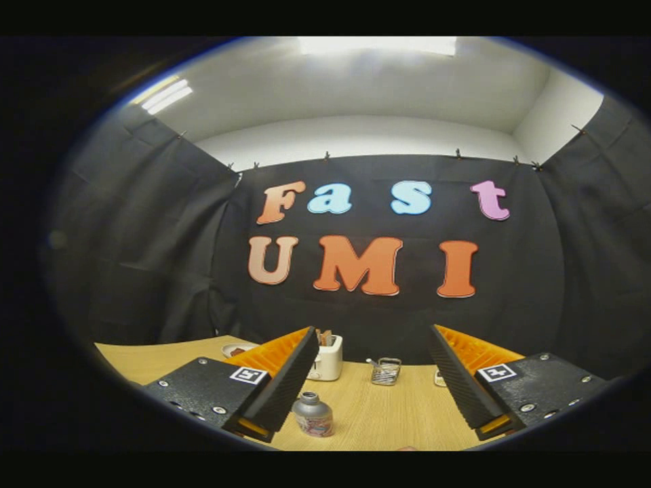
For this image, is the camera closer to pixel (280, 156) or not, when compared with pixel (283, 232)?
No

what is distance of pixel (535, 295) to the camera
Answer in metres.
~0.64 m

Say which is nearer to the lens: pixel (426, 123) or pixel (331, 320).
Pixel (331, 320)

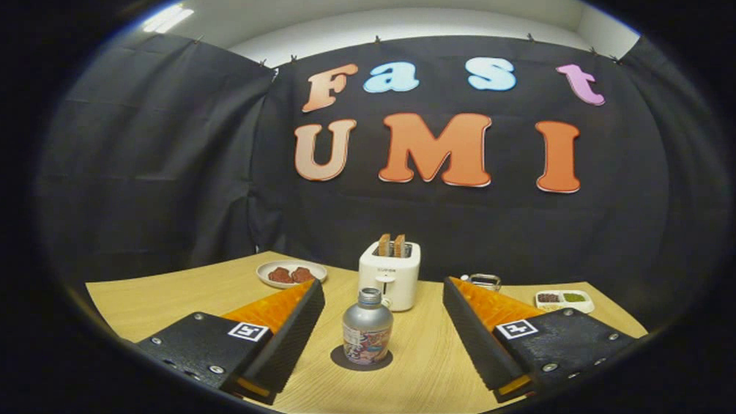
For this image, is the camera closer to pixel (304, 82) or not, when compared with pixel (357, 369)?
No

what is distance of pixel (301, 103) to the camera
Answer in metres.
~1.01 m

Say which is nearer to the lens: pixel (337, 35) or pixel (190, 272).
Pixel (190, 272)

